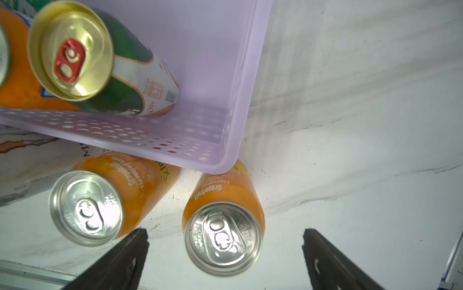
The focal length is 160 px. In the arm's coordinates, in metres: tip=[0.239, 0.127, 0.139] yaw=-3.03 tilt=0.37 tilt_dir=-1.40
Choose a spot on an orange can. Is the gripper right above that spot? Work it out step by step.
Orange can: at (224, 219)
Where the gripper would land: (226, 222)
Offset right in the image: about -0.002 m
Offset up in the image: about 0.002 m
Image right, in the arm's axes = (cos(yaw), sin(yaw)) = (cos(-3.03), sin(-3.03)) = (-0.994, -0.111)
Image up, in the arm's axes = (-sin(yaw), cos(yaw)) = (0.111, -0.994)
Move = offset right * image right + offset up * image up = -0.002 * (-0.994, -0.111) + 0.002 * (0.111, -0.994) = (0.002, -0.002) m
Goal = tip + move = (0.239, 0.127) + (0.002, -0.002) = (0.241, 0.125) m
Length of the move = sqrt(0.002^2 + (-0.002)^2) = 0.003 m
Lined up (within 0.02 m)? 0.003 < 0.02, so yes
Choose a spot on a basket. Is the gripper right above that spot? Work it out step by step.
Basket: at (205, 35)
Where the gripper would land: (226, 222)
Offset right in the image: about -0.029 m
Offset up in the image: about 0.163 m
Image right, in the arm's axes = (cos(yaw), sin(yaw)) = (cos(-3.03), sin(-3.03)) = (-0.994, -0.111)
Image up, in the arm's axes = (-sin(yaw), cos(yaw)) = (0.111, -0.994)
Move = offset right * image right + offset up * image up = -0.029 * (-0.994, -0.111) + 0.163 * (0.111, -0.994) = (0.047, -0.159) m
Goal = tip + move = (0.239, 0.127) + (0.047, -0.159) = (0.286, -0.032) m
Length of the move = sqrt(0.047^2 + (-0.159)^2) = 0.166 m
Lined up (within 0.02 m)? 0.166 >= 0.02, so no
